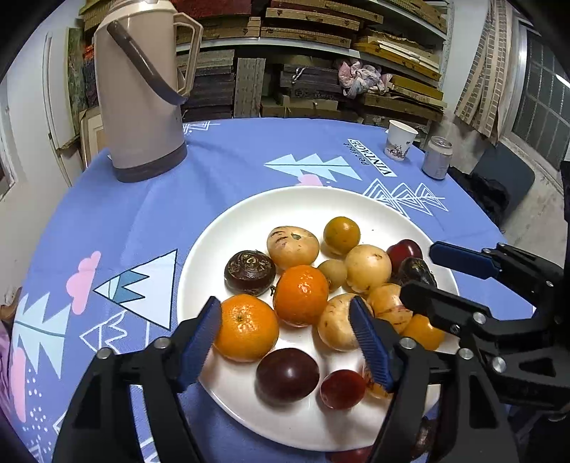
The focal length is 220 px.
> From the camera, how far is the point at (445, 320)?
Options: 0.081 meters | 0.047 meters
0.081 meters
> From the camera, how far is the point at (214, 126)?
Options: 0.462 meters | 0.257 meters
0.462 meters
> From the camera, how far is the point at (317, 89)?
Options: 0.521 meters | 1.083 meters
1.083 meters
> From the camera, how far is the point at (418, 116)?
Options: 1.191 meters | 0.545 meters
1.191 meters
